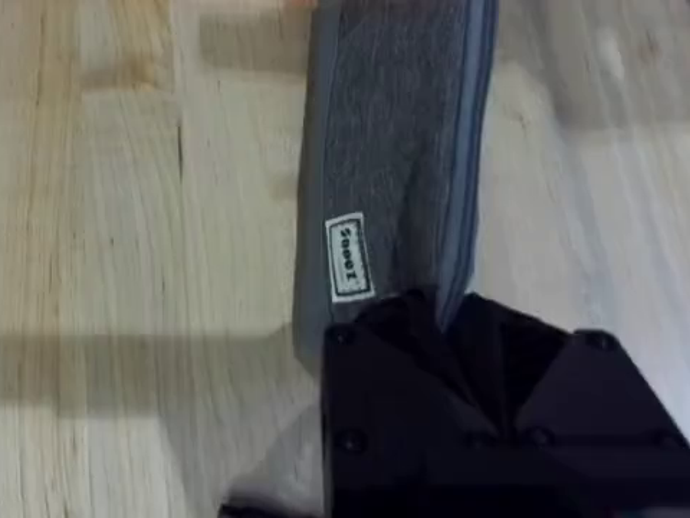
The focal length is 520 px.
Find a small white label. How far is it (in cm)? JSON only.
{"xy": [348, 261], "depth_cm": 23.2}
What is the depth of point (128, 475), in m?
0.22
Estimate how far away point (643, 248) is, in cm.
32.9
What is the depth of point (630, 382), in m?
0.11
